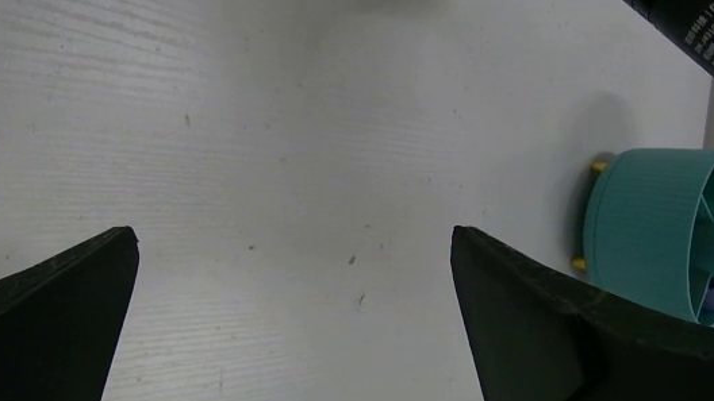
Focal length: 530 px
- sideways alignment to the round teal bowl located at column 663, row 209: Right by 27.9 centimetres
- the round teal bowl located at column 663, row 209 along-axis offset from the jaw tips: 15.5 centimetres
